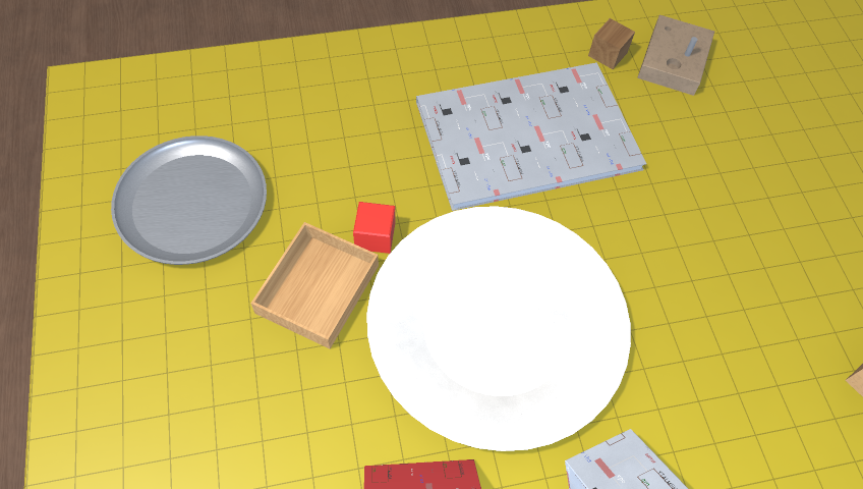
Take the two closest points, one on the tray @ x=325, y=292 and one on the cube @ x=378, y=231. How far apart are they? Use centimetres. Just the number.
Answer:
0.5
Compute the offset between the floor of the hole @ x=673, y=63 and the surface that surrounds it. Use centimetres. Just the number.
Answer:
0.8
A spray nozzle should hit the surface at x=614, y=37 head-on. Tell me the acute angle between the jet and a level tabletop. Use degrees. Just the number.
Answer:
90
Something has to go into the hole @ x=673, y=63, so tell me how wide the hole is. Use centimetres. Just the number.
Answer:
1.5
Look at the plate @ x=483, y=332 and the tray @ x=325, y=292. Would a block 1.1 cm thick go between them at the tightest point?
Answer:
no
